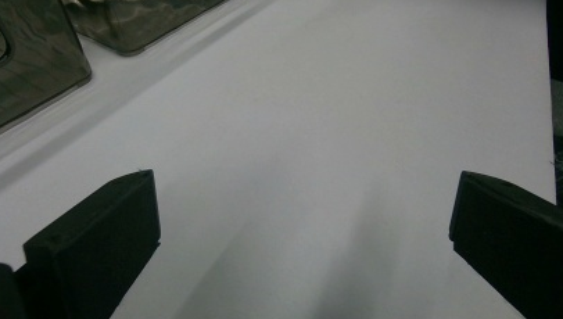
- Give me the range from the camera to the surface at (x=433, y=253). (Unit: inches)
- The camera is 5.4 inches from the surface at (x=433, y=253).
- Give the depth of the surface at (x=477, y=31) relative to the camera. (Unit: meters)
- It's 0.276 meters away.
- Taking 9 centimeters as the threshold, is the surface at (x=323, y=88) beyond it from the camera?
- yes
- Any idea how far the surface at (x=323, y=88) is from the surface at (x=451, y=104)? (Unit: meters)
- About 0.088 meters apart.
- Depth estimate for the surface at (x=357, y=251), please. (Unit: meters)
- It's about 0.132 meters away.
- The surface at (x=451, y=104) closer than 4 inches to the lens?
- no
